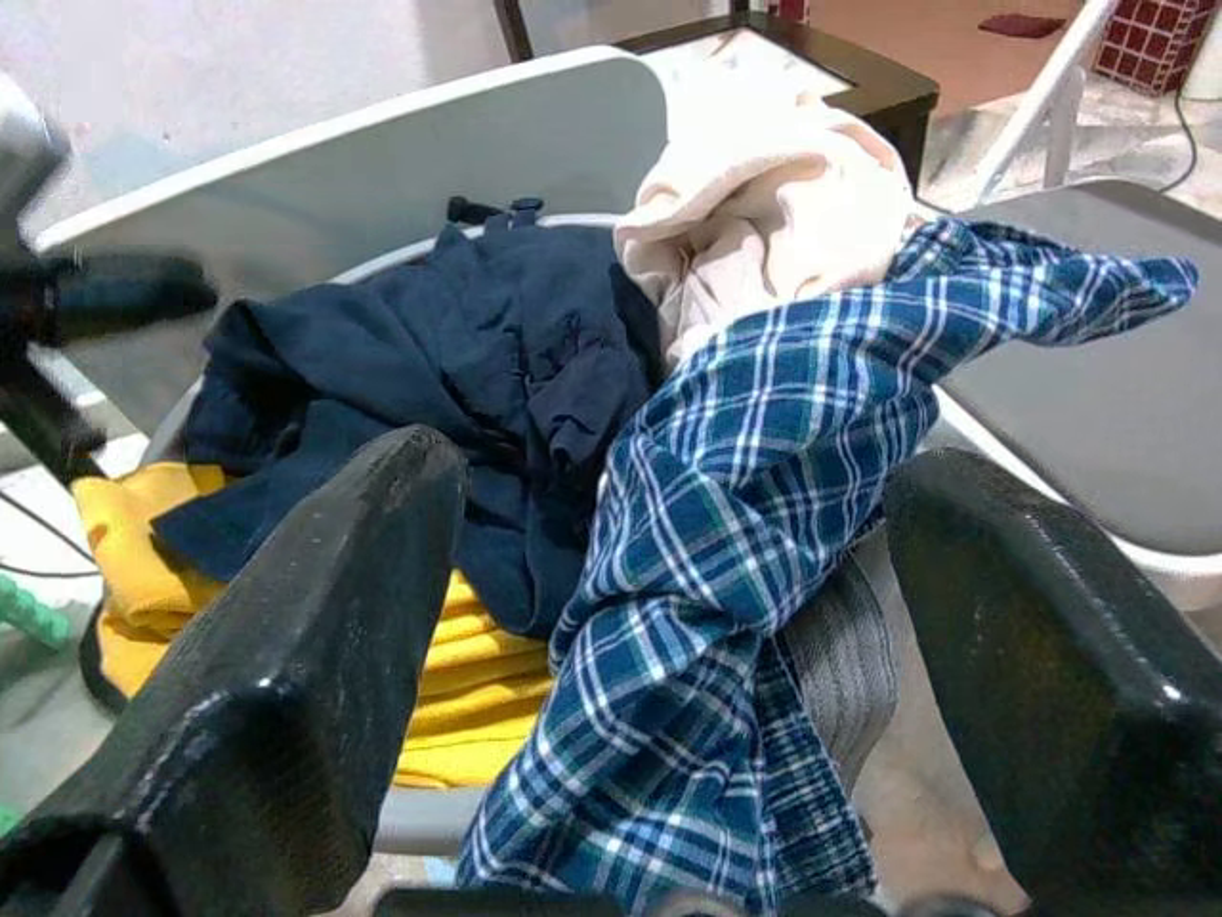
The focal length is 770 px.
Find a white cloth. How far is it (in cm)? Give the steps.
Position in the image: (770, 201)
Edge pixels: (622, 259), (890, 145)
Apparent size = sqrt((890 - 622)^2 + (259 - 145)^2) = 291 px
Physical size: about 10.2 cm
Depth = focal length * physical size / apparent size = 770 * 10.2 / 291 = 27.0 cm
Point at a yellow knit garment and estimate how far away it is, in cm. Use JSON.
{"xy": [485, 682], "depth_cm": 27.2}
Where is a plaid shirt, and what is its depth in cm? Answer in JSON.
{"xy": [673, 768], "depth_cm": 17.6}
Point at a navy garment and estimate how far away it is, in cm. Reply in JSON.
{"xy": [510, 342], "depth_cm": 31.4}
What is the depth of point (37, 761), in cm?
95.2
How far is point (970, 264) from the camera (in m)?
0.22
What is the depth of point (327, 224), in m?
0.44
